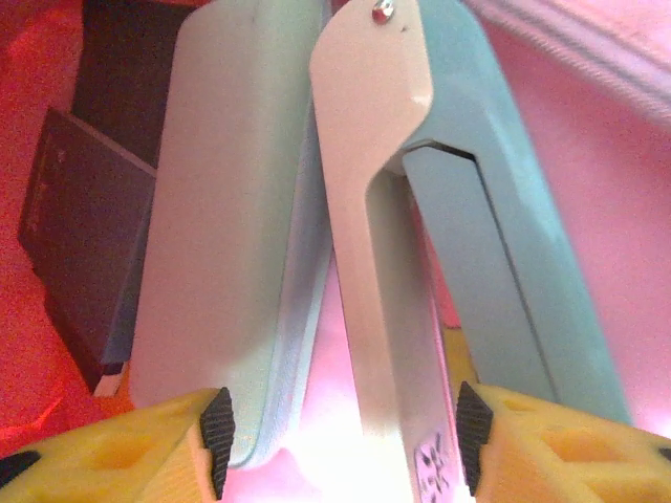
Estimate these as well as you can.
Taking the pale green case at (x=225, y=209) as the fixed target, in which direction, right or left, must the dark book at (x=73, y=209) travel within the frame? Return JSON. -> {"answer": "right"}
Toward the stapler at (x=392, y=271): must the pale green case at (x=225, y=209) shift left or right in the frame? Return JSON. -> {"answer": "right"}
In camera depth, does carrying the pale green case at (x=225, y=209) to the dark book at (x=73, y=209) take it farther from the lens or closer to the lens? Return JSON. -> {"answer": "farther"}
quick depth q: does the dark book at (x=73, y=209) need to go farther from the cam or closer to the cam to get to the stapler at (x=392, y=271)? Return JSON. -> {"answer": "closer"}
